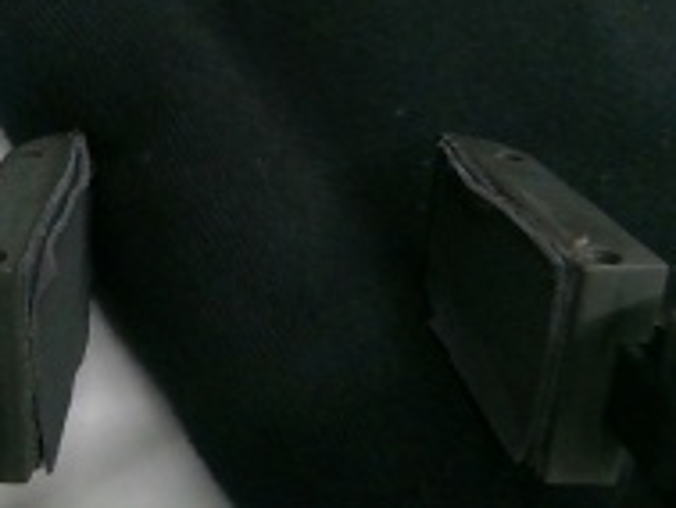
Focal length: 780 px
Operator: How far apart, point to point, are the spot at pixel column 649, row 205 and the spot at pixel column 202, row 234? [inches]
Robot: About 3.2 in.
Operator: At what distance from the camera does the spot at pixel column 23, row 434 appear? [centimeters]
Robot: About 7.4 cm.
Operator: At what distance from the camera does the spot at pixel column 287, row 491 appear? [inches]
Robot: About 3.9 in.
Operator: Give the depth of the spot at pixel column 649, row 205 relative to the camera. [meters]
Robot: About 0.144 m.
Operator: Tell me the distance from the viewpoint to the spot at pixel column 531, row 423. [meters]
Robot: About 0.088 m.
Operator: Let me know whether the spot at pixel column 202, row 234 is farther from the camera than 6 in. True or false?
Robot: False.
